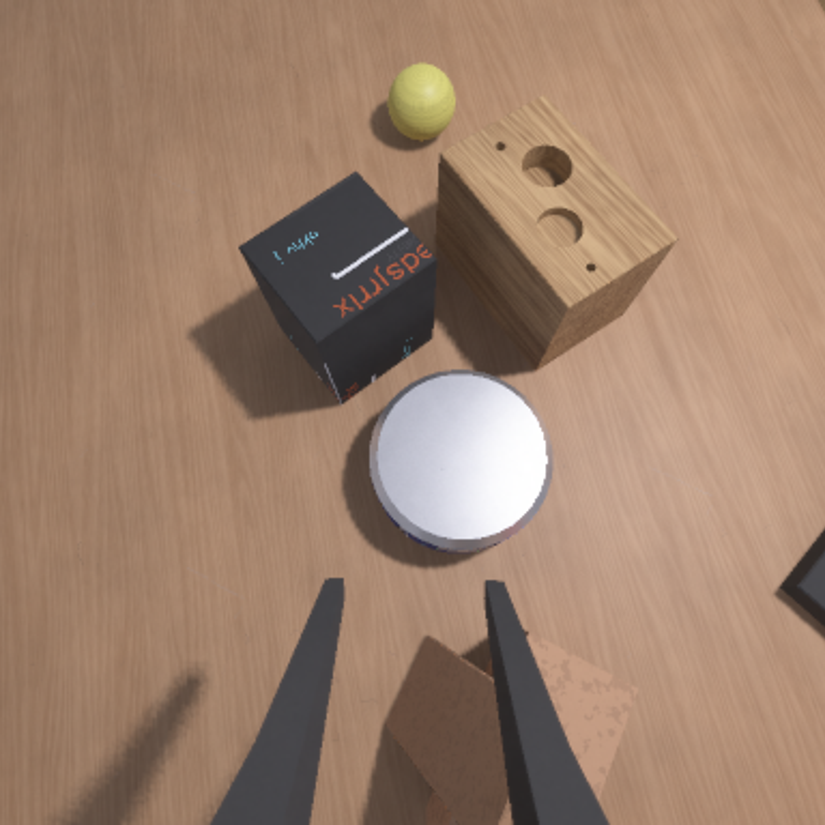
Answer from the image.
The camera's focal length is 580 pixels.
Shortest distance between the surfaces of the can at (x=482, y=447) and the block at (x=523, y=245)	0.03 m
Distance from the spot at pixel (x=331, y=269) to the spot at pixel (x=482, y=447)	0.10 m
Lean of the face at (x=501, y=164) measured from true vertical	90°
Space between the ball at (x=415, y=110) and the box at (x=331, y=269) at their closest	0.08 m
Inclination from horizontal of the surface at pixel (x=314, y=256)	0°
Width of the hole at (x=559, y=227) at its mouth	0.02 m
